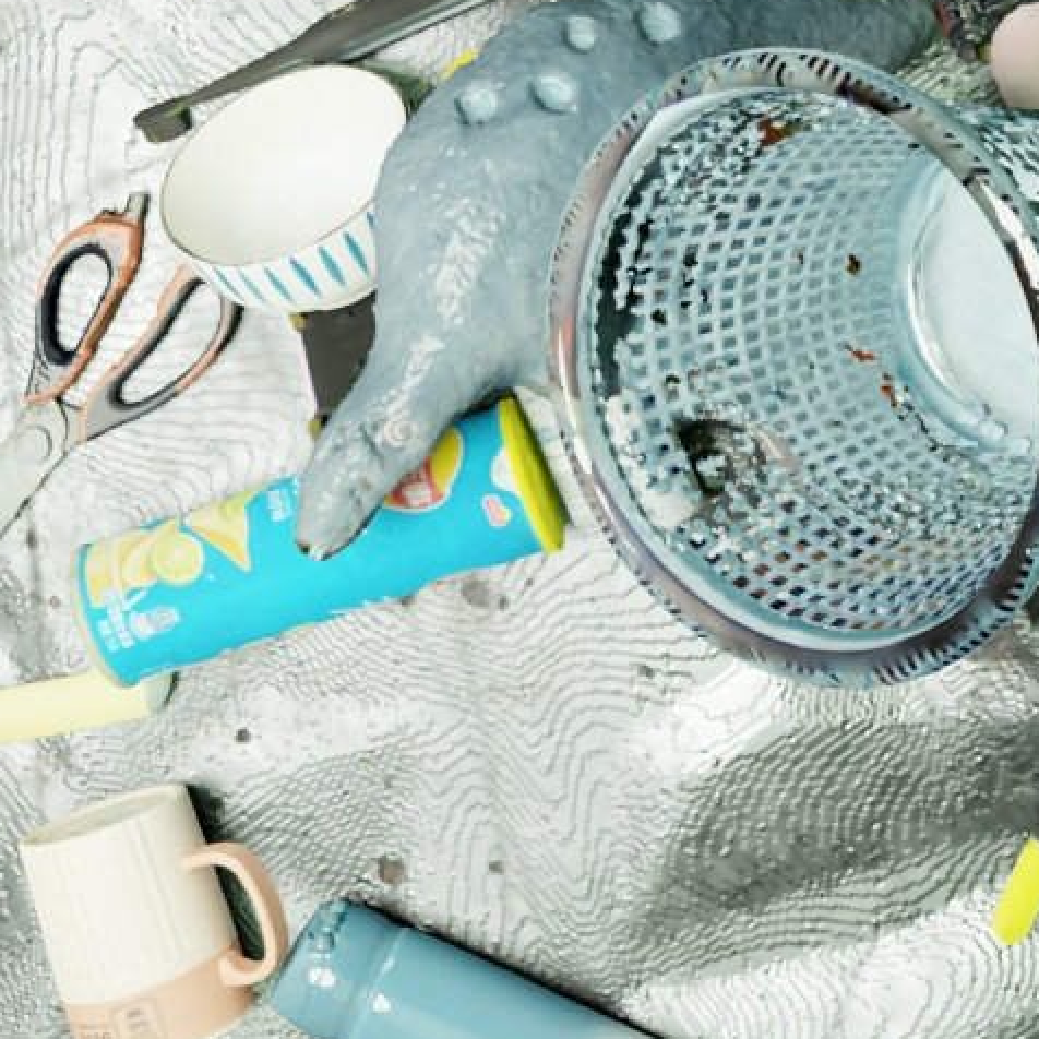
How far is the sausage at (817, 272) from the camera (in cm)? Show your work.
Opposite edges: (836, 96), (836, 416)
True span across the line of sight ≈ 14.1 cm
Apparent span = 416 - 96 = 320 px
Focal length ≈ 2000 px
Distance = focal length × true span / apparent span = 2000 × 14.1 / 320 = 88.1 cm
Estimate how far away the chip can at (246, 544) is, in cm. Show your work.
Opposite edges: (83, 628), (547, 466)
True span across the line of sight ≈ 21.8 cm
Apparent span = √((547 - 83)² + (628 - 466)²) = 491 px
Distance = focal length × true span / apparent span = 2000 × 21.8 / 491 = 88.8 cm
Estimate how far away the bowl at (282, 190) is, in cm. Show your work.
Opposite edges: (158, 194), (375, 192)
True span across the line of sight ≈ 9.4 cm
Apparent span = √((375 - 158)² + (194 - 192)²) = 217 px
Distance = focal length × true span / apparent span = 2000 × 9.4 / 217 = 86.6 cm
